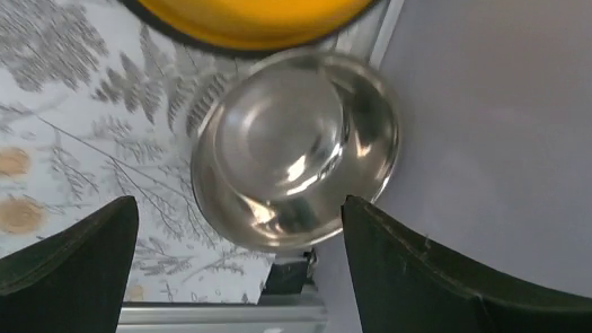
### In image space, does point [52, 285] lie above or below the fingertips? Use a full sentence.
In the image, point [52, 285] is below the fingertips.

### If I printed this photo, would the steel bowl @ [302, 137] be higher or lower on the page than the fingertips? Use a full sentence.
The steel bowl @ [302, 137] is higher in the photo.

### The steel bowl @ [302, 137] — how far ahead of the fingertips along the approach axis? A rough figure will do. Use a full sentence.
Ignoring sideways offset, the steel bowl @ [302, 137] is ahead of the fingertips along the gripper's axis by 0.12 m.

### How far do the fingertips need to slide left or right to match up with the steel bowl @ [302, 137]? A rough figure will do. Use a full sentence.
Laterally, the steel bowl @ [302, 137] lies away from the gripper tips by 0.04 m right.

